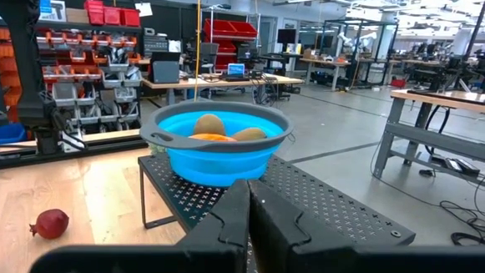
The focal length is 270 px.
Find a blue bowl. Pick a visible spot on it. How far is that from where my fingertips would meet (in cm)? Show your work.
Where the fingertips would meet: at (245, 190), depth ≈ 10.9 cm
Blue bowl: at (213, 163), depth ≈ 32.3 cm
Ahead = object depth - fingertip depth = 32.3 - 10.9 = 21.4 cm
Right of the fingertips ≈ -1.7 cm
Down from the fingertips ≈ 0.5 cm
Distance = √(ahead² + right² + down²) = √(21.4² + (-1.7)² + 0.5²) = 21.5 cm
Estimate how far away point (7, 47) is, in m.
2.18
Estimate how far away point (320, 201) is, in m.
0.35
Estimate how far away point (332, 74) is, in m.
6.70
